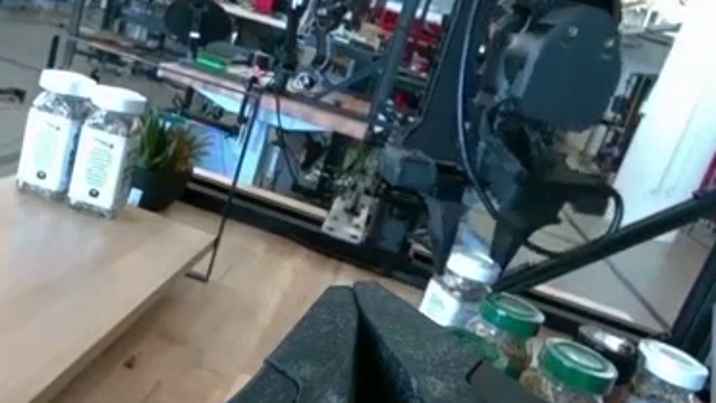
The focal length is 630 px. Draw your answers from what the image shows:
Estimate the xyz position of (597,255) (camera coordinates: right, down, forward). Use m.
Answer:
(0.281, 0.064, 0.774)

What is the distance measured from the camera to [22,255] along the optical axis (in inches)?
16.38

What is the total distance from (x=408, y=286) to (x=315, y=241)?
0.126 m

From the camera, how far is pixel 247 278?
0.625 meters

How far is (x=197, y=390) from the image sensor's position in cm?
41.8

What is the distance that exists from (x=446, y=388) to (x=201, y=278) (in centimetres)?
54.6

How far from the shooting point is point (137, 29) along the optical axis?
3869 mm

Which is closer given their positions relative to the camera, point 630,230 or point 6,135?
point 630,230

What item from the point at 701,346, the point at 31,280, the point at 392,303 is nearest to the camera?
the point at 392,303

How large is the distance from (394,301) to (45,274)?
379mm

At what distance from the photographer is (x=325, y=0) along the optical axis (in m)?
2.935

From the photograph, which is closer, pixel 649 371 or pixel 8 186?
pixel 649 371

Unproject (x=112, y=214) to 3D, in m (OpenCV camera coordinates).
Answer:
(-0.220, 0.012, 0.540)

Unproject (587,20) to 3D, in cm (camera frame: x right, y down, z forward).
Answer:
(14.0, -11.2, 40.2)

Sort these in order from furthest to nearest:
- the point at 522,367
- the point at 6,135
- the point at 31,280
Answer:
the point at 6,135 → the point at 522,367 → the point at 31,280

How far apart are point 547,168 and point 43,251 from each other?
364mm

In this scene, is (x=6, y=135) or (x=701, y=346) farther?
(x=6, y=135)

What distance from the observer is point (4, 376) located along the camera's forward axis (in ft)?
0.970

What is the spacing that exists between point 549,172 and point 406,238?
338 mm

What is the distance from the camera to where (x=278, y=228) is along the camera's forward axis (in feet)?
2.575

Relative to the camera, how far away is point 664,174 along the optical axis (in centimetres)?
399.9

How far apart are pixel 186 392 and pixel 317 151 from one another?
8.973ft

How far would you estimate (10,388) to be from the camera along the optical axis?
0.288m
